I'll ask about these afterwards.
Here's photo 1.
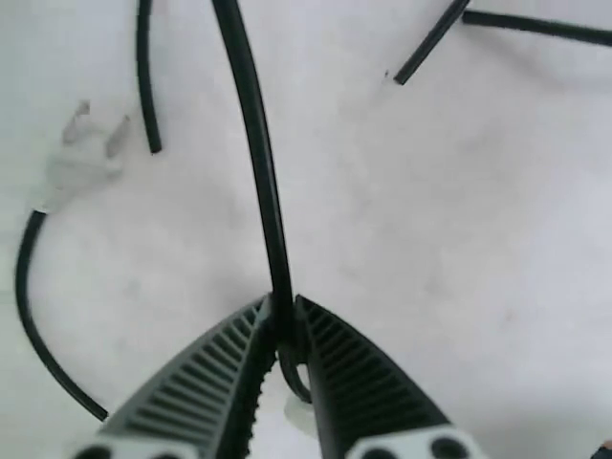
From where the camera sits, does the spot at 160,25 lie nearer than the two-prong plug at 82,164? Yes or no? yes
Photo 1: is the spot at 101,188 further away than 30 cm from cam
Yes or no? no
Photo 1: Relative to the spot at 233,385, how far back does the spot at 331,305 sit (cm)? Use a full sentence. The depth of the spot at 331,305 exceeds that of the spot at 233,385 by 9.6 cm.
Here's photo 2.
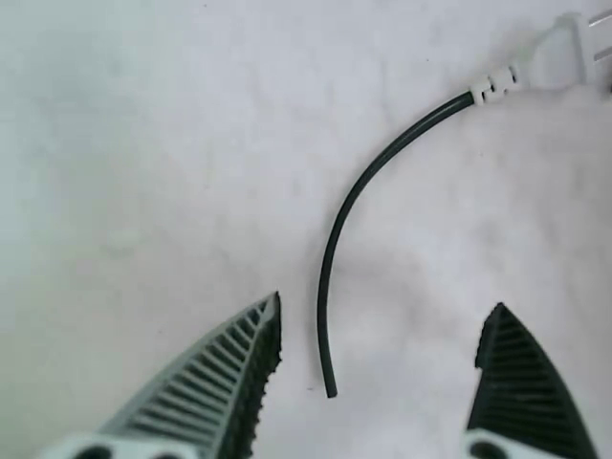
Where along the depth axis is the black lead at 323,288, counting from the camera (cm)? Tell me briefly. The black lead at 323,288 sits 15.5 cm from the camera.
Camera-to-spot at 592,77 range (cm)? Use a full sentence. The spot at 592,77 has a depth from the camera of 15.2 cm.
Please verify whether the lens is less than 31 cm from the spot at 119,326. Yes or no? yes
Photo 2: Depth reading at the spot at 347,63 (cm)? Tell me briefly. The depth at the spot at 347,63 is 16.1 cm.
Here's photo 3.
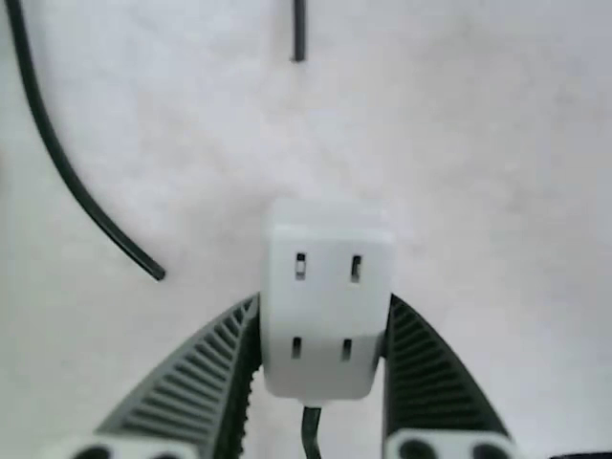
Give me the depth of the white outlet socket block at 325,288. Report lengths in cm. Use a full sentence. The white outlet socket block at 325,288 sits 10.5 cm from the camera.
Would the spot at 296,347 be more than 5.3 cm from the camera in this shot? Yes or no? yes
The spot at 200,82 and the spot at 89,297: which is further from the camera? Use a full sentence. Ranking the spot at 200,82 and the spot at 89,297 by depth, the farther comes out as the spot at 89,297.
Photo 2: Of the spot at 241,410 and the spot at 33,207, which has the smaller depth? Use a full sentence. Between the spot at 33,207 and the spot at 241,410, the nearer to the camera turns out to be the spot at 241,410.
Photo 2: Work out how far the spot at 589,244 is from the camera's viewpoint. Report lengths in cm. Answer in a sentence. The distance from the camera to the spot at 589,244 comes out to 14.9 cm.
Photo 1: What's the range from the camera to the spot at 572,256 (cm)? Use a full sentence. The spot at 572,256 lies at roughly 17.2 cm from the camera.
